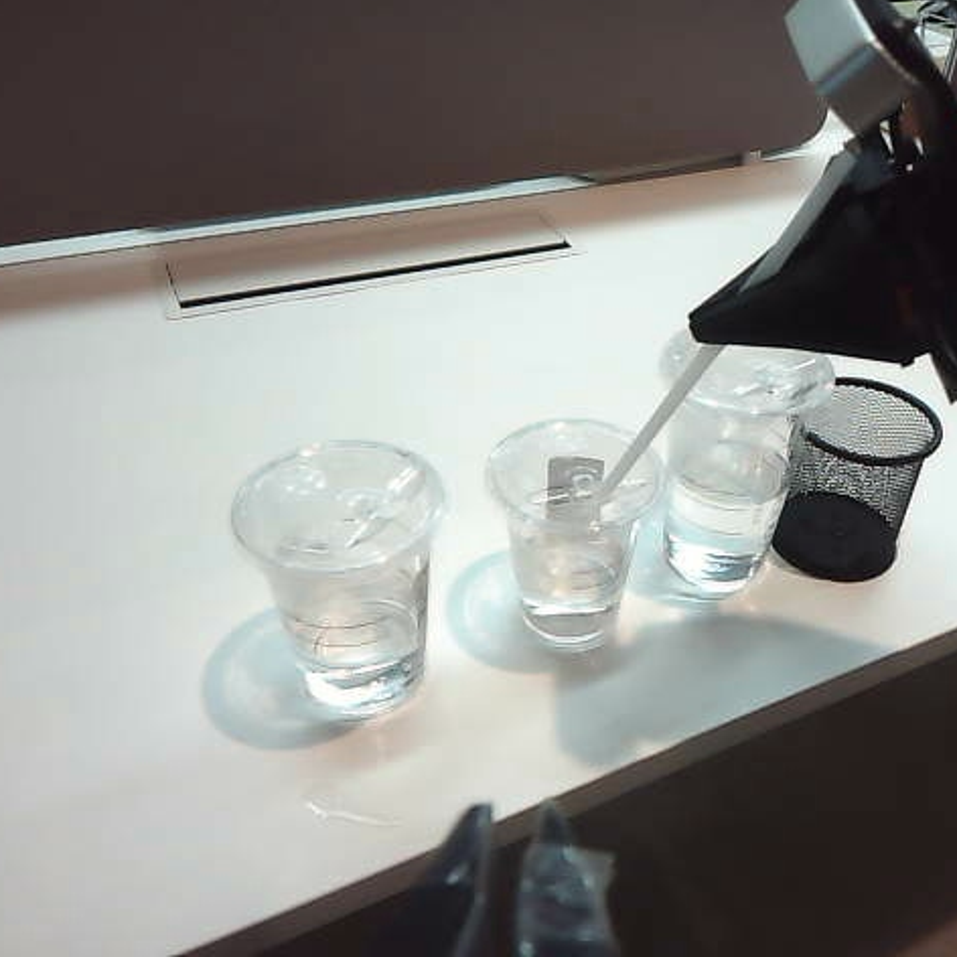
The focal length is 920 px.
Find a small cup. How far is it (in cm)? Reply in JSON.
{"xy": [337, 520], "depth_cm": 42.3}
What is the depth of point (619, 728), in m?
0.488
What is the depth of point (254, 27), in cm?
80.7
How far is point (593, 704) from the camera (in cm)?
49.9
